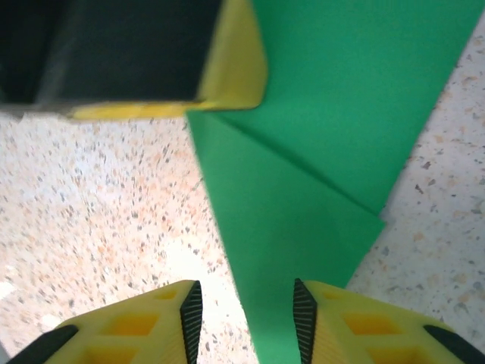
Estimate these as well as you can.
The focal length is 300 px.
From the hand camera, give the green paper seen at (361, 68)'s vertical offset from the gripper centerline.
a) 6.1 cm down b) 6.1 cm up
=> b) 6.1 cm up
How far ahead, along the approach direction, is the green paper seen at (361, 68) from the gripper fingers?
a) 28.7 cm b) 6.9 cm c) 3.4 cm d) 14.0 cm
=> b) 6.9 cm
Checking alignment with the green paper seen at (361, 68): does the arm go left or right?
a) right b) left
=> a) right
